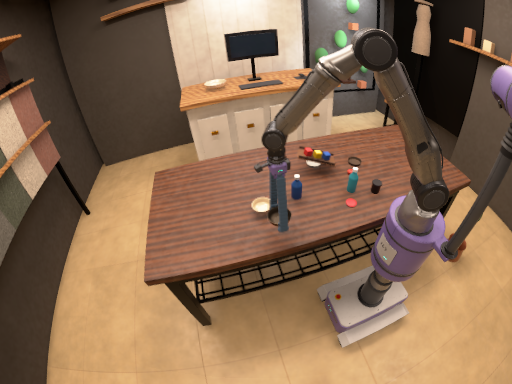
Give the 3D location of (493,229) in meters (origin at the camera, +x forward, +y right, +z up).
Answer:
(1.794, 2.840, -0.448)

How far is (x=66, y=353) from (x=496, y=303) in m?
3.953

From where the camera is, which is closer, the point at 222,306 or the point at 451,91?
the point at 222,306

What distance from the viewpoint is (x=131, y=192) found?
2.905 metres

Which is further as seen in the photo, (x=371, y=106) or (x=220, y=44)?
(x=371, y=106)

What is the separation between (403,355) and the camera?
1.196 meters

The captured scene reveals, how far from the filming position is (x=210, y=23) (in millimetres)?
2607

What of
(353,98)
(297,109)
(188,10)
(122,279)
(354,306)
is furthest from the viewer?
(353,98)

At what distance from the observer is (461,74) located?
1992mm

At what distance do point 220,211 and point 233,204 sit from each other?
0.085 meters

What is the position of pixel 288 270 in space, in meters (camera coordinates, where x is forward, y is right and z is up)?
(1.903, 0.272, -0.658)

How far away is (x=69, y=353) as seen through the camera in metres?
1.285

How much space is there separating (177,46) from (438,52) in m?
3.654

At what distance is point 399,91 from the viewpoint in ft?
1.797

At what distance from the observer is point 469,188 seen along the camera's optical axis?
7.688 feet

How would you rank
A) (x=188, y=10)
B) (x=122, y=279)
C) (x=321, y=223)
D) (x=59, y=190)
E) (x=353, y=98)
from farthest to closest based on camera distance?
1. (x=353, y=98)
2. (x=188, y=10)
3. (x=59, y=190)
4. (x=122, y=279)
5. (x=321, y=223)

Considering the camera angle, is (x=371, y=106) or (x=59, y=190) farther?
(x=371, y=106)

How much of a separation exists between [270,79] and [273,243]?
2212mm

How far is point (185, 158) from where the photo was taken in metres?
3.390

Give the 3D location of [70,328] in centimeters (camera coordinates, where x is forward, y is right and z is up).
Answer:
(147.3, -173.2, -127.5)

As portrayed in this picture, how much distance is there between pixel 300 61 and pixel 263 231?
3112 millimetres

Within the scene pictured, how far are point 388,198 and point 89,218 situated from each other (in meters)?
3.277

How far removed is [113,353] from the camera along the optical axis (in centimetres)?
136.0
